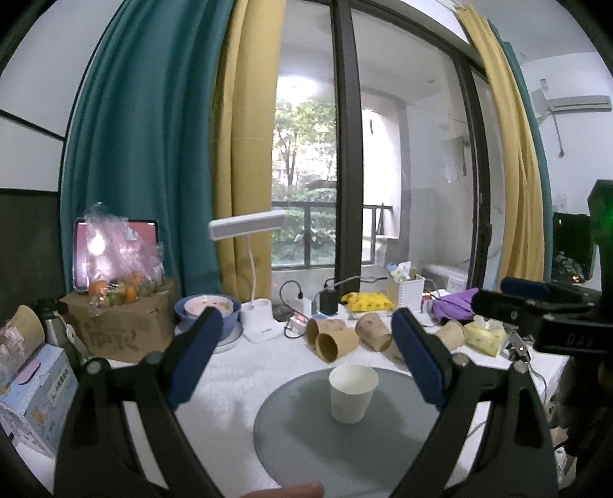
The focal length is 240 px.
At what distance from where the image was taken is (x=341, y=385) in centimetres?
28.0

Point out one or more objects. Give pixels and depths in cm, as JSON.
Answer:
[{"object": "grey round mat", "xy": [306, 440], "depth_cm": 25.3}]

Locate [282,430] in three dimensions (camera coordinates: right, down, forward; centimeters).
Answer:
(-3.4, 27.0, 27.2)

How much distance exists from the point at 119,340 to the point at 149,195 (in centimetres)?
37.0

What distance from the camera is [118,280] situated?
1.205 feet

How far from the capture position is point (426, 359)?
0.244 ft

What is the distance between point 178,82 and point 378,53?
802 millimetres

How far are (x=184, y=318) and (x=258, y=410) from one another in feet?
0.851

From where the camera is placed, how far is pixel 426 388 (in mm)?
71

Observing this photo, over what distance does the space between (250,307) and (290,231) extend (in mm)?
289

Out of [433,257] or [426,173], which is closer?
[426,173]

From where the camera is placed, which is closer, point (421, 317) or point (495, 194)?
point (421, 317)

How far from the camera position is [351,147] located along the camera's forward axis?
0.705 meters

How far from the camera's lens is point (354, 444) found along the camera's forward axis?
9.42 inches

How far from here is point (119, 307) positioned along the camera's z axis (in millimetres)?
346

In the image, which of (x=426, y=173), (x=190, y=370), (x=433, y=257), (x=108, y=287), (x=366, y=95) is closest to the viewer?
(x=190, y=370)

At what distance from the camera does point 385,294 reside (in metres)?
0.739

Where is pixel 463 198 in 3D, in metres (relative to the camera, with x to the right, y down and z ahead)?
(0.833, -0.264, 1.010)
